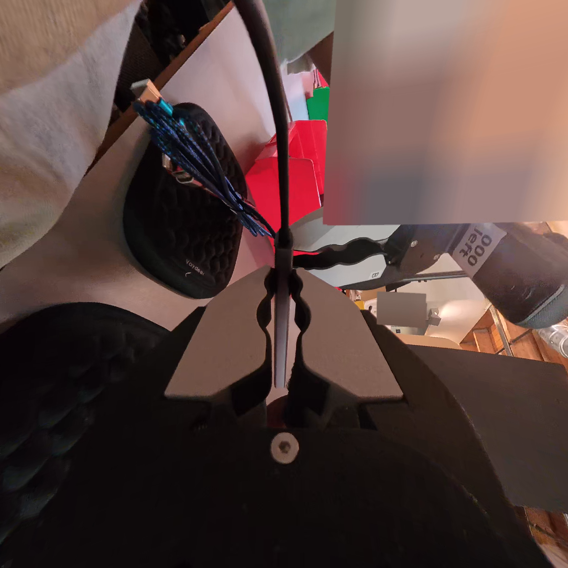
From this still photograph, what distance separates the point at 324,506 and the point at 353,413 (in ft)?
0.07

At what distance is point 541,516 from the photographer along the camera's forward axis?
12.707 feet

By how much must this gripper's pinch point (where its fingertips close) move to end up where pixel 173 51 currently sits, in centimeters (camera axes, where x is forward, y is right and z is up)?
(65.4, -36.9, 77.1)

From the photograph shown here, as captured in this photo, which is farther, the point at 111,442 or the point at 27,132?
the point at 27,132

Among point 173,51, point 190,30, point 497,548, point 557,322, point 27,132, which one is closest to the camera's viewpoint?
point 497,548

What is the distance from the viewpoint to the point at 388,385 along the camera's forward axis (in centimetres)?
6.7

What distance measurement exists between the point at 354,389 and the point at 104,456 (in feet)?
0.20

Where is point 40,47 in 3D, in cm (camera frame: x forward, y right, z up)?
(9.1, -9.3, 9.0)

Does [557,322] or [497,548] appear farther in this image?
[557,322]

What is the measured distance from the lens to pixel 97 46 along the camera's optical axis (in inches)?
4.75

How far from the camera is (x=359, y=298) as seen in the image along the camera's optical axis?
7.486ft

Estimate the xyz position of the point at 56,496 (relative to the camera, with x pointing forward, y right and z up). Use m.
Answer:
(0.109, -0.104, -0.097)

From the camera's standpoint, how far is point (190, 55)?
0.25m

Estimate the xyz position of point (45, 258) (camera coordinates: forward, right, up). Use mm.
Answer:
(127, -127, 14)

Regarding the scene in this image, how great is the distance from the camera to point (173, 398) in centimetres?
6.3

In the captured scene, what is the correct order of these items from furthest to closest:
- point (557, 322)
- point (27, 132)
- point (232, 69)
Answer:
point (232, 69) > point (557, 322) > point (27, 132)

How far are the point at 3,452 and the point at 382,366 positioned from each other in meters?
0.15

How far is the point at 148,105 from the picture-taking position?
0.10m

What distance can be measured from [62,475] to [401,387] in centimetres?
15.7

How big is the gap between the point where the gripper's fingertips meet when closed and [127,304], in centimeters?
11.5

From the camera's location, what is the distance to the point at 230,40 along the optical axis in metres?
0.33

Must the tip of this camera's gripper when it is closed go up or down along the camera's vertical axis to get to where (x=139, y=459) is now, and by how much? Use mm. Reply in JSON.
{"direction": "down", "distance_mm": 45}

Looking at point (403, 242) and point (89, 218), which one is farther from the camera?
point (403, 242)

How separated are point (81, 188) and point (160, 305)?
0.306ft

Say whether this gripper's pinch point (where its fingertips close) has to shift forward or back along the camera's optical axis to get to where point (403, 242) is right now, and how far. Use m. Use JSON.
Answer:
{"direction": "forward", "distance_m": 0.037}

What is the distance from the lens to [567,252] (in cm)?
13.5

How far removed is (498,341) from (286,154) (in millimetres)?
6641
